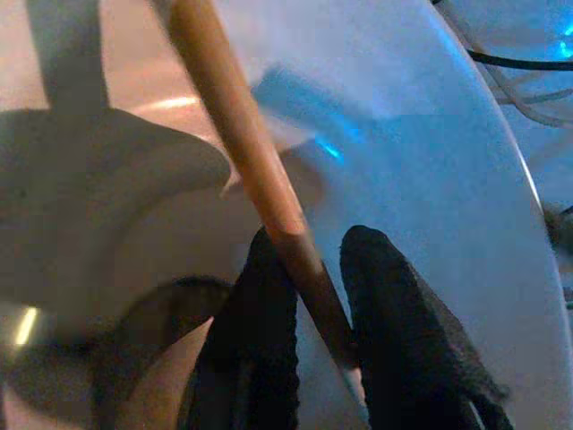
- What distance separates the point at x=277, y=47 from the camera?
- around 0.104 meters
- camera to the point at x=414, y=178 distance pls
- around 0.123 meters
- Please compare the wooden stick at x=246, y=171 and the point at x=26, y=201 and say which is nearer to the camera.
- the wooden stick at x=246, y=171
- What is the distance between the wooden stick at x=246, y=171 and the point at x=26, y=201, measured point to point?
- around 0.067 meters
